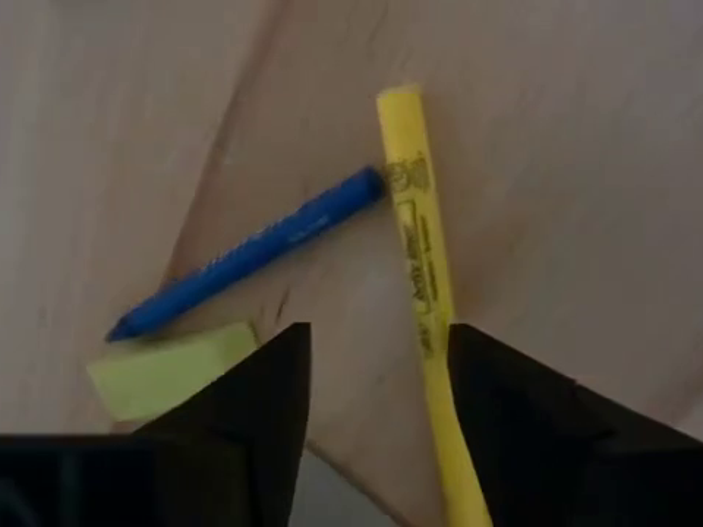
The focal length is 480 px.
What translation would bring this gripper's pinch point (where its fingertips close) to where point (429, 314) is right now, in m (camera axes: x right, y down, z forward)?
(0.010, -0.008, 0.005)

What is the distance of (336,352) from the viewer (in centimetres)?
13.0

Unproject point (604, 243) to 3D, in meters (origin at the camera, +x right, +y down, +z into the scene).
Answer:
(0.059, -0.005, 0.111)

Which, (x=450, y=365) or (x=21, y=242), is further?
(x=21, y=242)

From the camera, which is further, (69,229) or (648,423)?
(69,229)

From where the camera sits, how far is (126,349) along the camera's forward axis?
134 millimetres

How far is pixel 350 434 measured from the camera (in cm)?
14.1

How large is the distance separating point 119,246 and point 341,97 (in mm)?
70

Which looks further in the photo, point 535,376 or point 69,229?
point 69,229

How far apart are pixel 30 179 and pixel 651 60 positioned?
0.144 m

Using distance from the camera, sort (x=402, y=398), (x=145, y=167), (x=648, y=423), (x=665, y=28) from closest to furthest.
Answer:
(x=648, y=423) < (x=665, y=28) < (x=145, y=167) < (x=402, y=398)

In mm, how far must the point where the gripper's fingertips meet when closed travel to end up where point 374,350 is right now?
19

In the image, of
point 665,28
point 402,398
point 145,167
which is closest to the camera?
point 665,28

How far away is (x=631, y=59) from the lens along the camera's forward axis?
0.095 m

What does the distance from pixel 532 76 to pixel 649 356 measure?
77mm

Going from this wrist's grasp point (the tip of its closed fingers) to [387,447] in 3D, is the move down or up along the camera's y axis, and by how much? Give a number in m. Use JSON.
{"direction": "down", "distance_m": 0.035}

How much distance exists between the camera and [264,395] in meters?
0.069

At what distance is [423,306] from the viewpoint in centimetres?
11.4

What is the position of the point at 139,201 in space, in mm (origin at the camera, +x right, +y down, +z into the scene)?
(-53, -16, 118)

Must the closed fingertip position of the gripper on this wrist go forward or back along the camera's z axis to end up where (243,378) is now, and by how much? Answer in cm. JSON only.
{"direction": "back", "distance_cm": 3.4}

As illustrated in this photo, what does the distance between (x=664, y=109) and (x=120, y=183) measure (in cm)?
12.4

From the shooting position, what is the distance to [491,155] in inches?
4.15

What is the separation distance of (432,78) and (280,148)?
0.121 ft

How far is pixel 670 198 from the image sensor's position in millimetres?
105

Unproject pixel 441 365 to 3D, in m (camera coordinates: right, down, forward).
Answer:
(0.023, 0.026, 0.120)

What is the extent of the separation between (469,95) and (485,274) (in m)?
0.042

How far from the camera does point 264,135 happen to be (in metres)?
0.108
